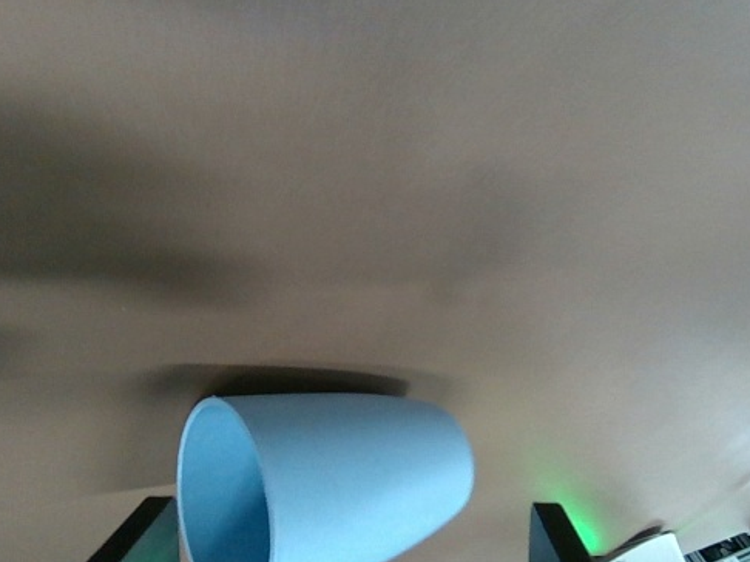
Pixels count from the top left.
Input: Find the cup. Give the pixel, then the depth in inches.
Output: (318, 502), 7.2 inches
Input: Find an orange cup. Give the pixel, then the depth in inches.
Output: I don't see any orange cup in this image.
